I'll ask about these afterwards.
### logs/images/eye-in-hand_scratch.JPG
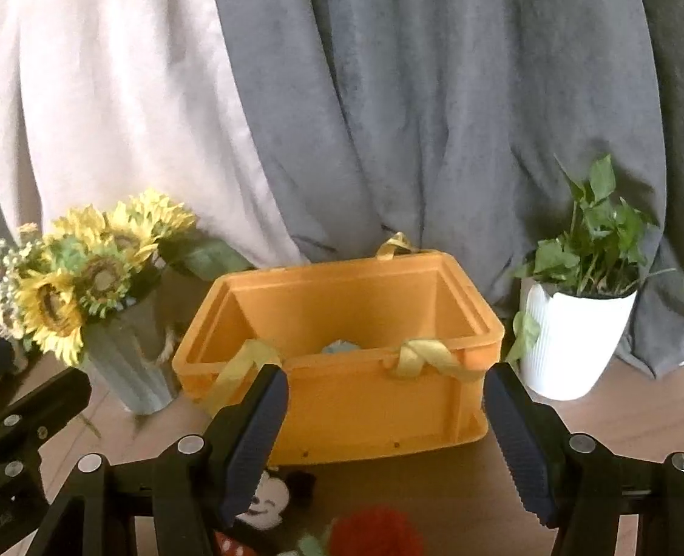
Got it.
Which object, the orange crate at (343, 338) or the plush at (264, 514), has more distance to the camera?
The orange crate.

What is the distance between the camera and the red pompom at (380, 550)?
~0.22 m.

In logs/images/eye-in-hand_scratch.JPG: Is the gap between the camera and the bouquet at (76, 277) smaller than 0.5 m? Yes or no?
Yes.

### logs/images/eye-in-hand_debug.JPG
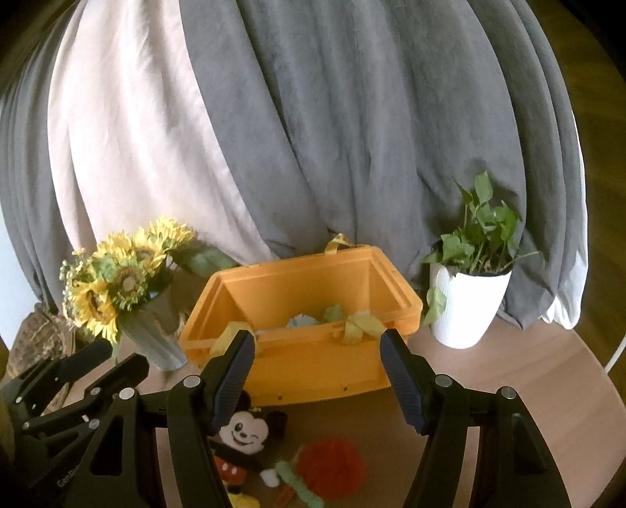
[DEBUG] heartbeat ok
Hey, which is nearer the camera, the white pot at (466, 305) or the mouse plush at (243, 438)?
The mouse plush.

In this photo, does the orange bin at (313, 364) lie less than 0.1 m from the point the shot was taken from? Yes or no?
No.

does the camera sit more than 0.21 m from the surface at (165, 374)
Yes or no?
Yes.

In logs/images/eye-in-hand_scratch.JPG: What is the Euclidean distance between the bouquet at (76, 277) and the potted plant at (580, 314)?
~0.48 m.

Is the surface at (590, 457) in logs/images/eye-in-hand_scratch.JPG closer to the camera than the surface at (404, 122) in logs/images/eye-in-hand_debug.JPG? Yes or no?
Yes.

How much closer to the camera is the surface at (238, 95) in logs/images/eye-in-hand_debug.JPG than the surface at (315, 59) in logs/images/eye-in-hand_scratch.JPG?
0.06 m.

